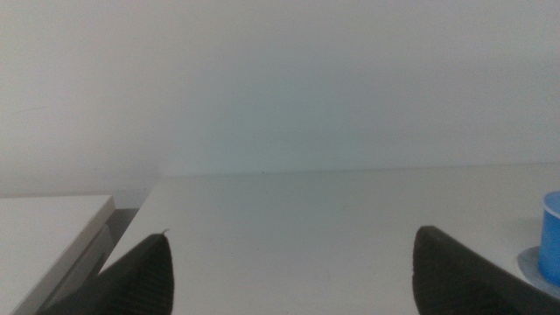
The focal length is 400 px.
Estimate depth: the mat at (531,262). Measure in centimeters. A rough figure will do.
41 centimeters
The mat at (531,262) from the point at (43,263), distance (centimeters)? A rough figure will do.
53 centimeters
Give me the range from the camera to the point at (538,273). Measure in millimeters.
397 millimeters
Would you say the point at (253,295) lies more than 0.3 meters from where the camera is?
Yep
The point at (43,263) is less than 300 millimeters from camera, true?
Nope
